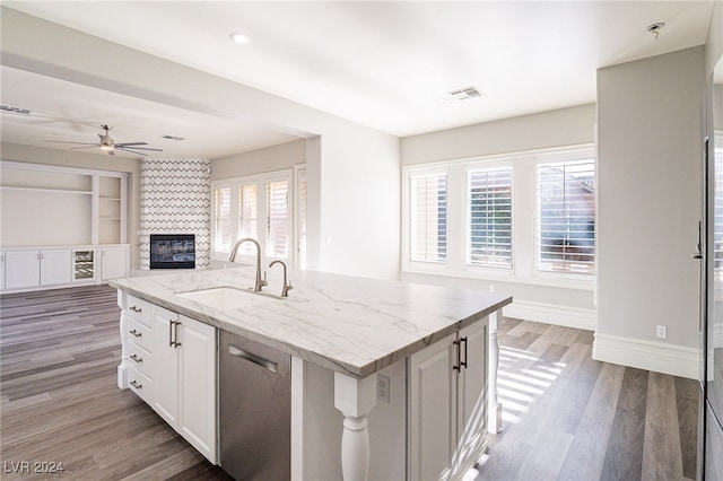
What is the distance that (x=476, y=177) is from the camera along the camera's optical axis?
17.8 ft

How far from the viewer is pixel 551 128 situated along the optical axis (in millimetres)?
4688

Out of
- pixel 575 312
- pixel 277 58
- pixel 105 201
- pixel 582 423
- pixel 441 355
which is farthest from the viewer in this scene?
pixel 105 201

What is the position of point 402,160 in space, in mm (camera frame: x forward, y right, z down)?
(6180, 700, -1351)

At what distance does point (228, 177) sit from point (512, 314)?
6.10 meters

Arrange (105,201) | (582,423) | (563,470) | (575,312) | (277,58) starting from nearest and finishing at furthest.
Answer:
(563,470) < (582,423) < (277,58) < (575,312) < (105,201)

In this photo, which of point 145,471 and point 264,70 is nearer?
point 145,471

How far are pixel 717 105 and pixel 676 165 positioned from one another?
2.20 m

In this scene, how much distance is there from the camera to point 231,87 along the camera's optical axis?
3.74 m

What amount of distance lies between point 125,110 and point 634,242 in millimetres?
5868

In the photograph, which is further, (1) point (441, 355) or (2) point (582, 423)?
(2) point (582, 423)

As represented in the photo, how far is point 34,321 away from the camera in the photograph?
4820 millimetres

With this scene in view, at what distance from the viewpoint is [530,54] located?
315cm

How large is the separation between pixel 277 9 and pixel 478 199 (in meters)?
3.83

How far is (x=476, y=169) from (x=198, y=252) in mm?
6108

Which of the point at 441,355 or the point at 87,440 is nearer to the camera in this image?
the point at 441,355

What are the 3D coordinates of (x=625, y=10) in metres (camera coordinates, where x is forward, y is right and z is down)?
(2.52, 1.82, -1.59)

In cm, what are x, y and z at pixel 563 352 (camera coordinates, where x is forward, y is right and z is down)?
(368, 204, 113)

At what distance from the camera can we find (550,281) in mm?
4742

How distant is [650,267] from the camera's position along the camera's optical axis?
3.26 metres

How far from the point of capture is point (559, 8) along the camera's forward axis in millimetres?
2488

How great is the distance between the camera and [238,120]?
4.07 m

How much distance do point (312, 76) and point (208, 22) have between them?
1145 mm
